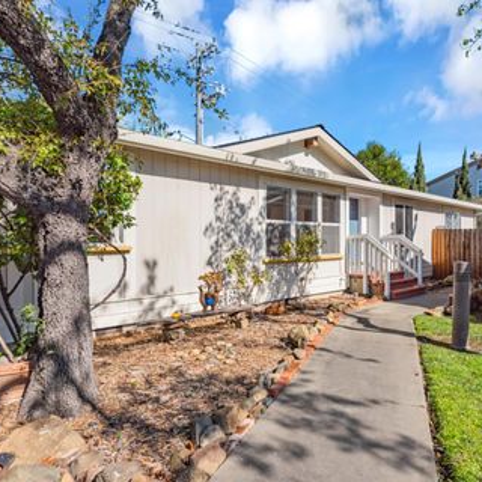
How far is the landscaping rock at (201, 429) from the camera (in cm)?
288.5
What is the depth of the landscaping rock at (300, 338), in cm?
531.1
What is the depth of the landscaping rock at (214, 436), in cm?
277.7
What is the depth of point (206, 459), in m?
2.51
